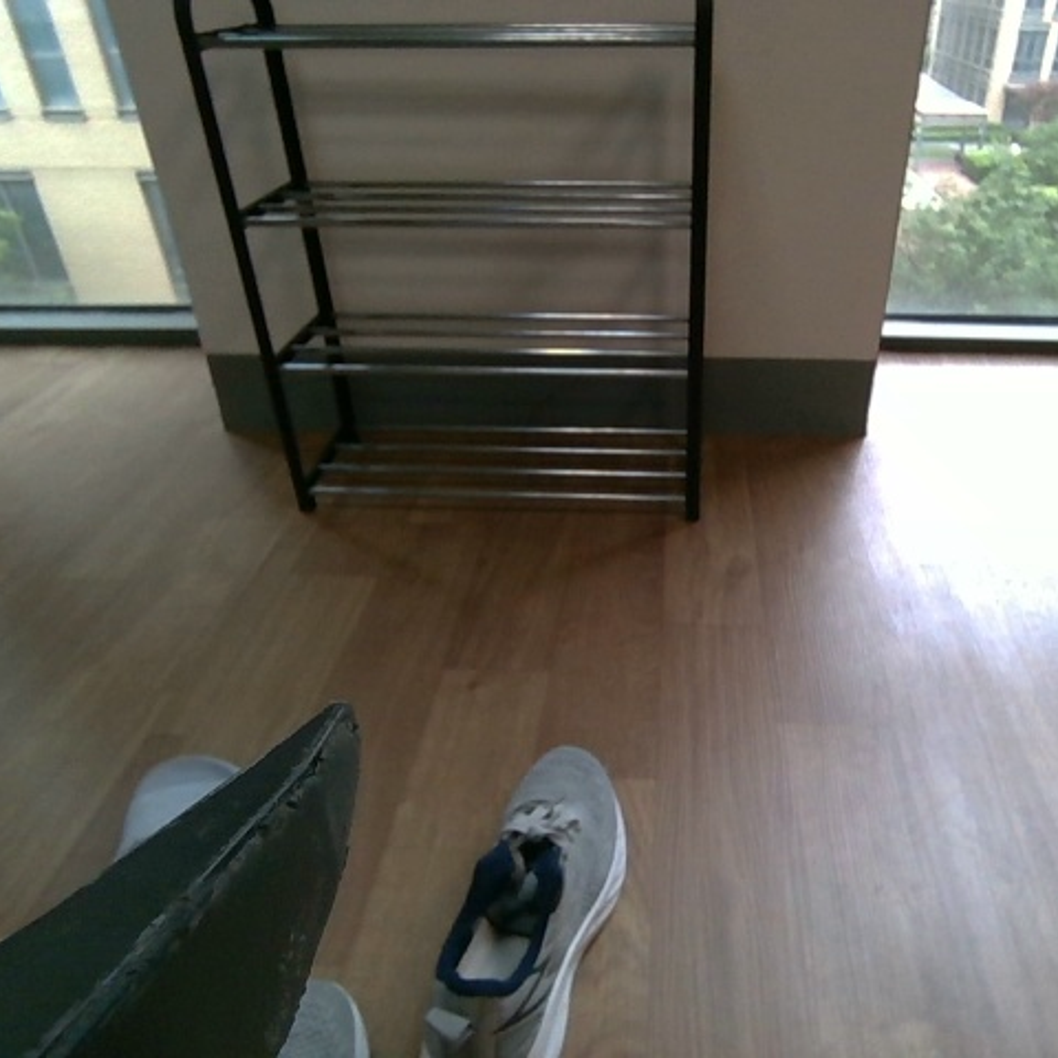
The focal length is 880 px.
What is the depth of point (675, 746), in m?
0.762
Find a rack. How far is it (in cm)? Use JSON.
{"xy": [620, 463], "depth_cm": 118.5}
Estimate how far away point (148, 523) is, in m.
1.067
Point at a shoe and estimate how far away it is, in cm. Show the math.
Pixel: (547, 887)
Endpoints: (470, 891), (592, 936)
Span in the image = √((592 - 470)² + (936 - 891)²) = 130 px
Real span ≈ 8.5 cm
Distance = focal length · real span / span in the image = 880 · 8.5 / 130 = 57.5 cm
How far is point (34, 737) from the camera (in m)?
0.769
